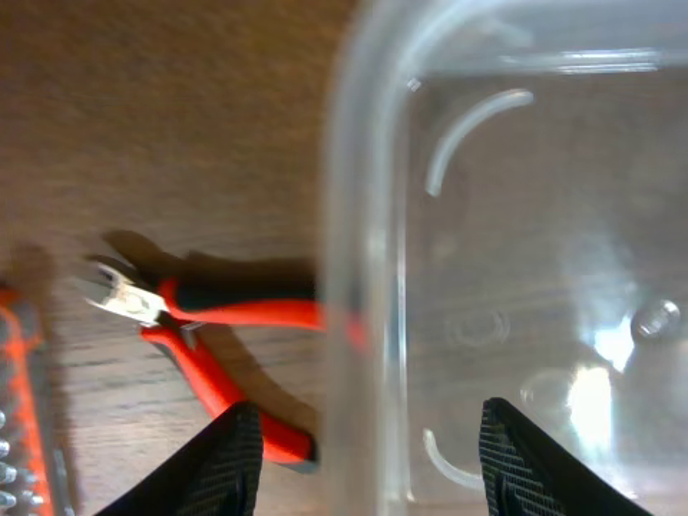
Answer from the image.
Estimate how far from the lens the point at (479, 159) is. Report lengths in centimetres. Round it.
Looks like 14 centimetres.
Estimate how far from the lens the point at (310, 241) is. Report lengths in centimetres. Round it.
Looks like 16 centimetres.
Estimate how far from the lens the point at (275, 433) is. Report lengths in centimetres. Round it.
Looks like 18 centimetres.
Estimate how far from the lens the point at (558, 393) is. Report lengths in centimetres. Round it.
Looks like 17 centimetres.
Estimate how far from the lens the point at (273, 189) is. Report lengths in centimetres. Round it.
Looks like 15 centimetres.
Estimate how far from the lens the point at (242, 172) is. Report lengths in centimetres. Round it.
Looks like 15 centimetres.
